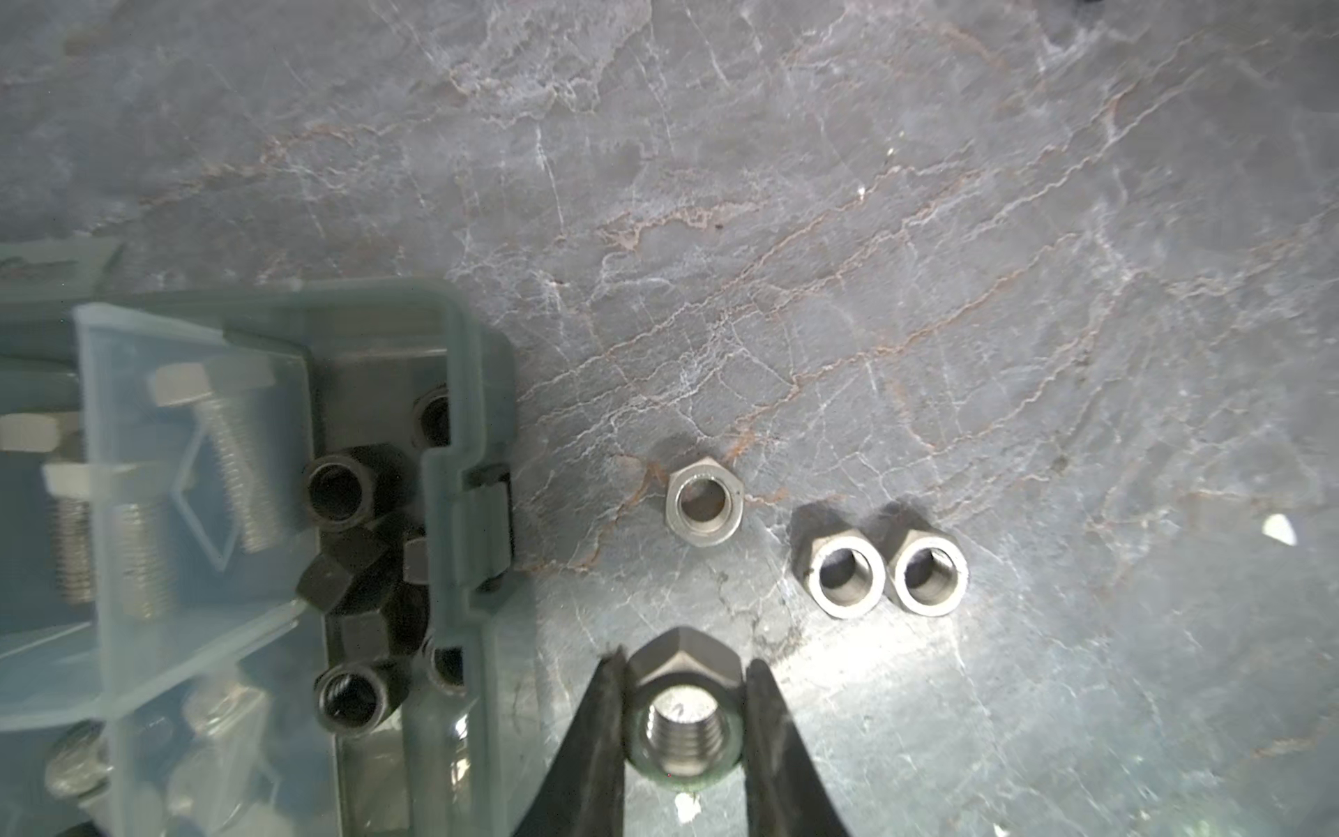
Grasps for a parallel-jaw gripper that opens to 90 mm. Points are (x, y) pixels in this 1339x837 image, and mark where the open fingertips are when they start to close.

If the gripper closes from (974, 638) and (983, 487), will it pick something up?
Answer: No

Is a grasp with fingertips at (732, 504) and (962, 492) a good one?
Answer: No

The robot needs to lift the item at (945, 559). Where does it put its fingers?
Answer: [[875, 488], [875, 642]]

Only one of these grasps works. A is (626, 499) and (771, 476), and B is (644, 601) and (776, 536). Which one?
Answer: A

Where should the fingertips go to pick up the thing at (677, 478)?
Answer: [[637, 531], [766, 462]]

